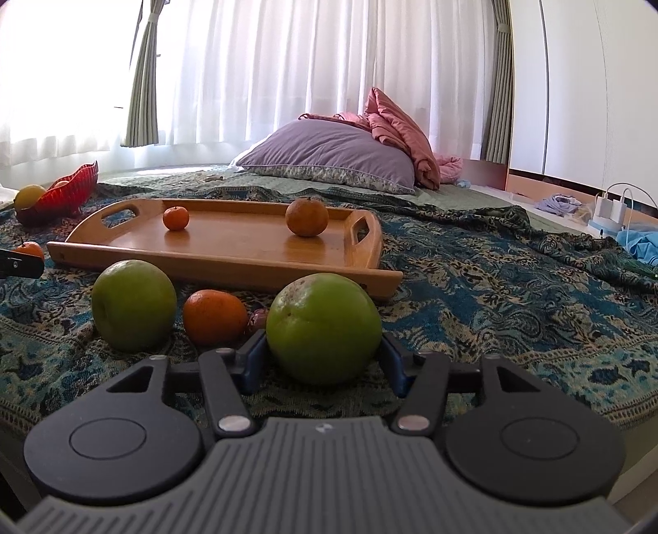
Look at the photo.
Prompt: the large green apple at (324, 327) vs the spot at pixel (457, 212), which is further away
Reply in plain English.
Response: Of the large green apple at (324, 327) and the spot at pixel (457, 212), the more distant from the viewpoint is the spot at pixel (457, 212).

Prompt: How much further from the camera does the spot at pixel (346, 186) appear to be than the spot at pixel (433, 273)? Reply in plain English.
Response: How much farther the spot at pixel (346, 186) is than the spot at pixel (433, 273) from the camera: 70.3 cm.

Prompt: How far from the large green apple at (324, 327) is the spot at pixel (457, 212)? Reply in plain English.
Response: From the spot at pixel (457, 212) to the large green apple at (324, 327) it is 53.1 cm.

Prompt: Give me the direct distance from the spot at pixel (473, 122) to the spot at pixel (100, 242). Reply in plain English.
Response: A straight line from the spot at pixel (473, 122) to the spot at pixel (100, 242) would be 191.1 cm long.

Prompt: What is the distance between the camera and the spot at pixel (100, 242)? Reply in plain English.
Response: The spot at pixel (100, 242) appears at a camera distance of 30.0 cm.

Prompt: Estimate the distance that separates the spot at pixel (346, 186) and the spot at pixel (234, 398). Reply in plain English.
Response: The distance from the spot at pixel (346, 186) to the spot at pixel (234, 398) is 97.0 cm.

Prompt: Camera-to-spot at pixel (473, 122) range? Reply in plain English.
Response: The spot at pixel (473, 122) lies at roughly 156.9 cm from the camera.

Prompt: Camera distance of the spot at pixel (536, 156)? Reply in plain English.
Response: The camera depth at the spot at pixel (536, 156) is 119.4 cm.

